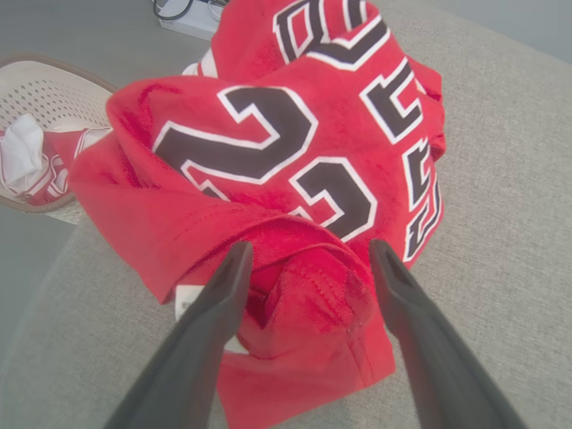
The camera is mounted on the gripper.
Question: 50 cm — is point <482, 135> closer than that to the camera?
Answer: Yes

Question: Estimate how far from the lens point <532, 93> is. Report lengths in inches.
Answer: Around 9.4 in

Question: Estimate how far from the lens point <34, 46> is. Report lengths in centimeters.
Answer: Around 77.0 cm

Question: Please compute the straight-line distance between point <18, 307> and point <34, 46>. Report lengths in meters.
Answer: Around 0.890 m

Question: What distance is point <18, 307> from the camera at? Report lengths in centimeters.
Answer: Around 17.7 cm

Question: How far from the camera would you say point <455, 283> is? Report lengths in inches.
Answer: Around 6.6 in

